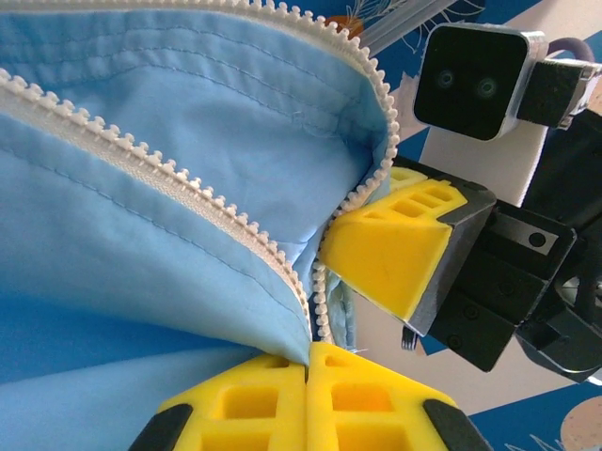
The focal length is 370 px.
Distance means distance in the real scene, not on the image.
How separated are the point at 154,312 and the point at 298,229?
0.046 meters

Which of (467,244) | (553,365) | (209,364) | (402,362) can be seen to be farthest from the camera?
(402,362)

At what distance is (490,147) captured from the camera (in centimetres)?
16.2

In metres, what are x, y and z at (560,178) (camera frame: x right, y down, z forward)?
(0.147, -0.026, 0.208)

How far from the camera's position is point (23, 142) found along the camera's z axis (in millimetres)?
68

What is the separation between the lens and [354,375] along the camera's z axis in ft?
0.241

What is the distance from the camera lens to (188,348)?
94 millimetres

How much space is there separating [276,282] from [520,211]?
0.404ft

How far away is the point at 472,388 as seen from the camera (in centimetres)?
69.4

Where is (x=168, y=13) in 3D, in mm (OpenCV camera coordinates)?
(-41, -66, 114)

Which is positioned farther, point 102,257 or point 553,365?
point 553,365

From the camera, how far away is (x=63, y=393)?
3.63 inches

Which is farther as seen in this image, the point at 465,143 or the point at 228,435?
the point at 465,143

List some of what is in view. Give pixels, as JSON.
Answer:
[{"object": "zipper teeth", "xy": [142, 153]}]

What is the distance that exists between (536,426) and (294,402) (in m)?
0.789

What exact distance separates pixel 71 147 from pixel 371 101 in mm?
89

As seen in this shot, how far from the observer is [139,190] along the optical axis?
2.94 inches

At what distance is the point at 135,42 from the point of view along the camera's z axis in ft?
0.372
